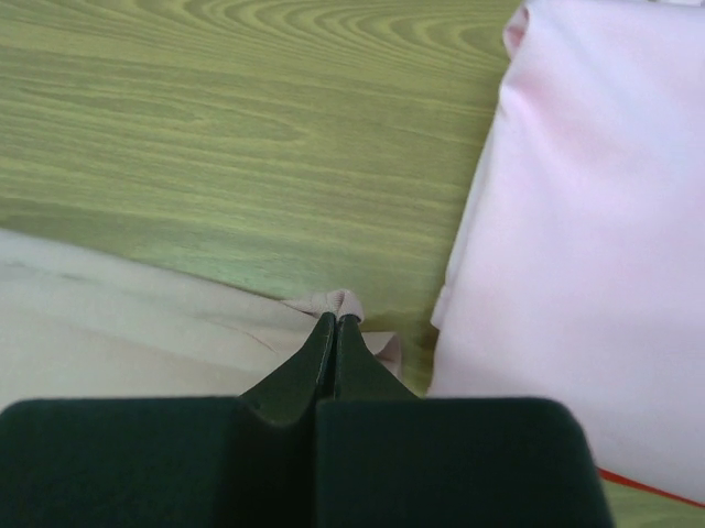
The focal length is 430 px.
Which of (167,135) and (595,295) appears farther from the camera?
(167,135)

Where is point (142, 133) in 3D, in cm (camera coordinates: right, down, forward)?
(-13.3, -8.3, 26.8)

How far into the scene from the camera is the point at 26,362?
0.828ft

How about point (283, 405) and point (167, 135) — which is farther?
point (167, 135)

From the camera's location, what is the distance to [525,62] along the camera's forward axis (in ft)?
0.566

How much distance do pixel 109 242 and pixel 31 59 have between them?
149 mm

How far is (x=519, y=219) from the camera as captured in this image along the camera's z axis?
175mm

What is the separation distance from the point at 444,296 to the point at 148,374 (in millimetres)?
168

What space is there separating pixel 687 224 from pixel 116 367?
28.6 cm

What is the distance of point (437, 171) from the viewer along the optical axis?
0.779ft

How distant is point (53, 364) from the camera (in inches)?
9.83

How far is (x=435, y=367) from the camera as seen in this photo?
18.3 cm

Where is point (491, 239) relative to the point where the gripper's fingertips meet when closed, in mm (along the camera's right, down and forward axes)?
(61, -31, 26)

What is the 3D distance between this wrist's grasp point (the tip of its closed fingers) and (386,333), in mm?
76

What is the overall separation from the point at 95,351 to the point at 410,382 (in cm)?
18.0

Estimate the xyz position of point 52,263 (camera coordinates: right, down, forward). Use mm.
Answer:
(-182, -2, 257)

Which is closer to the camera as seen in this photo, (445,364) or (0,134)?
(445,364)

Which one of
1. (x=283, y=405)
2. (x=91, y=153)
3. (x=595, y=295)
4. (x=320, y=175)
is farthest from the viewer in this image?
(x=91, y=153)

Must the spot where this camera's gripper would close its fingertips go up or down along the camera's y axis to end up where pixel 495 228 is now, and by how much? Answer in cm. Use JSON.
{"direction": "up", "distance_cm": 3.5}

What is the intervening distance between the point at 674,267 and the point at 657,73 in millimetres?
78

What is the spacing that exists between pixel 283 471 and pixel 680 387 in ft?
0.539

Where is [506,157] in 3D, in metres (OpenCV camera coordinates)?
(0.062, -0.045, 0.178)

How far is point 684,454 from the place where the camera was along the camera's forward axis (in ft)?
0.494

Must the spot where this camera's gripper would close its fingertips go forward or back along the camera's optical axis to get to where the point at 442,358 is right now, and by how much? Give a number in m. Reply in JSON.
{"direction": "forward", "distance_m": 0.032}

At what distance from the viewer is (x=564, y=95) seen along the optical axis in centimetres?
17.3

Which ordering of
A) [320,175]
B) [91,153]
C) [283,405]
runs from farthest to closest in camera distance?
[91,153]
[320,175]
[283,405]

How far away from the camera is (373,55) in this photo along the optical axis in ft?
0.836
